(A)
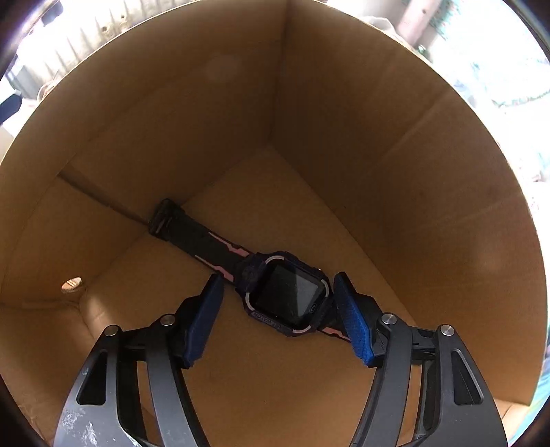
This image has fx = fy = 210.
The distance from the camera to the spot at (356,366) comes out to 5.1 inches.
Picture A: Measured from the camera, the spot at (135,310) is 4.6 inches away.
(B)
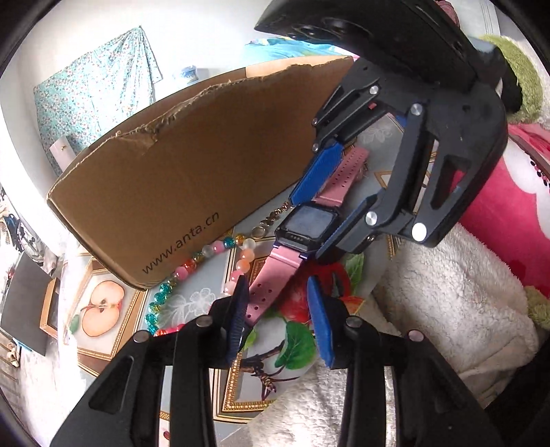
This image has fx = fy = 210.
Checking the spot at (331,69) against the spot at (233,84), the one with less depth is the spot at (233,84).
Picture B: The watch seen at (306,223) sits 5.6 inches from the camera.
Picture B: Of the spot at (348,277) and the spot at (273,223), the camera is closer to the spot at (348,277).
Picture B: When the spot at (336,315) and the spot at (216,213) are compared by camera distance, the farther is the spot at (216,213).
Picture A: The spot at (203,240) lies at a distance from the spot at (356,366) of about 5.7 inches.
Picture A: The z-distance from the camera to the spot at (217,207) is 5.6 inches.
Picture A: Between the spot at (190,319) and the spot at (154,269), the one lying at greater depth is the spot at (154,269).
